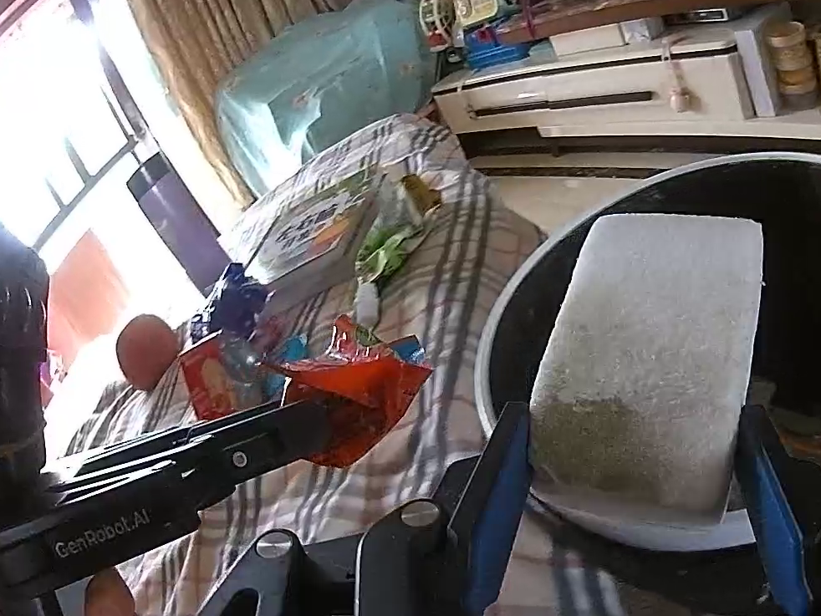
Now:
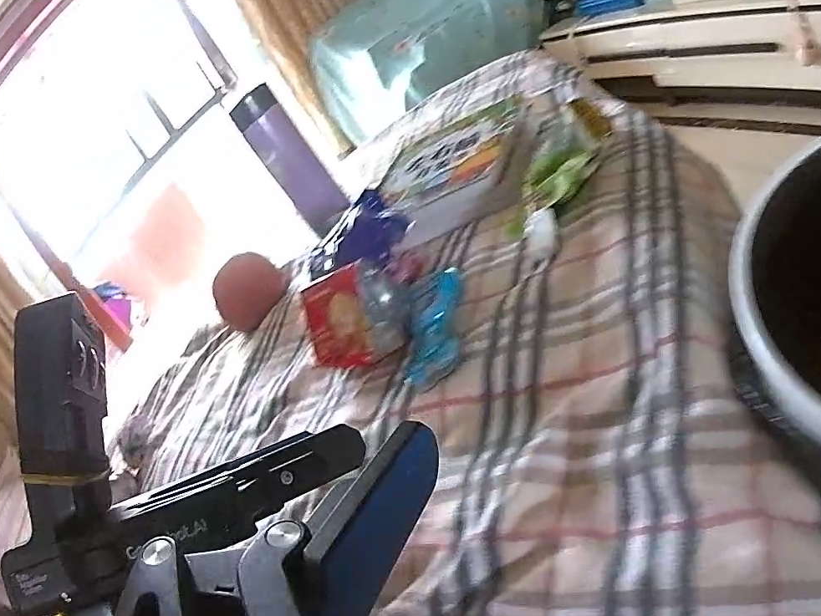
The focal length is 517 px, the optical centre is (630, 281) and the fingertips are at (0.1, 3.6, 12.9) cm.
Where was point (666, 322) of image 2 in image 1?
[439, 385]
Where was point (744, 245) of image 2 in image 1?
[496, 316]
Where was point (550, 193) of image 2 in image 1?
[373, 267]
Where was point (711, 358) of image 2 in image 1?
[469, 416]
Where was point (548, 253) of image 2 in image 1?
[370, 322]
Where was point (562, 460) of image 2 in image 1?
[361, 500]
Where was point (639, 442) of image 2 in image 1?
[411, 486]
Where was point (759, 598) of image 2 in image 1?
out of view
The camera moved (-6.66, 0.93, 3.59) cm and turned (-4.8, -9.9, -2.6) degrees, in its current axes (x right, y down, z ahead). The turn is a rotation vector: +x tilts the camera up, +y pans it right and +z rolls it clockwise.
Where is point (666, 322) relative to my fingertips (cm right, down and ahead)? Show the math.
In image 1: (439, 385)
Lens distortion: too large to triangulate
Depth ≈ 21.4 cm
Right of the camera = (x - centre x) * depth / focal length = (666 - 630) * 21.4 / 517 = 1.5 cm
Down from the camera = (y - centre y) * depth / focal length = (322 - 281) * 21.4 / 517 = 1.7 cm
Offset = (right, down, depth) - fingertips = (1.5, 1.7, 21.4) - (0.1, 3.6, 12.9) = (1.4, -1.9, 8.5) cm
Would closing now pinch that exact spot? no
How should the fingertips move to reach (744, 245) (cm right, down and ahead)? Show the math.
In image 1: (496, 316)
Lens distortion: small
With the camera's turn undone = (496, 316) rotated by (4.8, 9.9, 2.6) degrees = (588, 268)
Disparity in x = 588 - 744 = -156 px
Pixels from centre = 588 - 630 = -42 px
Depth = (focal length * move right - pixels from centre * move ahead) / disparity = (517 * (-6.66) - (-42) * 3.59) / (-156) = (-3443.22 - (-150.78)) / (-156) = -3292.44 / (-156) = 21.1 cm
Right of the camera ≈ 4.8 cm
Down from the camera ≈ -1.5 cm
Offset = (right, down, depth) - fingertips = (4.8, -1.5, 21.1) - (0.1, 3.6, 12.9) = (4.7, -5.1, 8.2) cm
Would closing now pinch that exact spot? no
